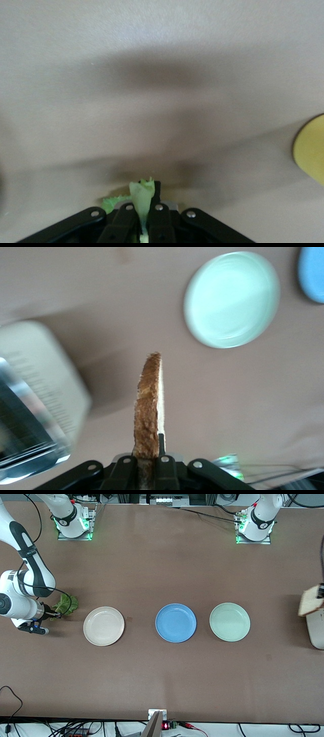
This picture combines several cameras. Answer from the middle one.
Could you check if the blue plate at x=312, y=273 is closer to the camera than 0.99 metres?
yes
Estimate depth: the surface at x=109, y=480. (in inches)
3.6 inches
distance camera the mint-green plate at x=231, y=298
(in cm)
44.0 centimetres
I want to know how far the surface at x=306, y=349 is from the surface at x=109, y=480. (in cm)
60.9 centimetres
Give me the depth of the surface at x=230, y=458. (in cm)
66.2 centimetres
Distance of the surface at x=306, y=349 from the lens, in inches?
20.7 inches
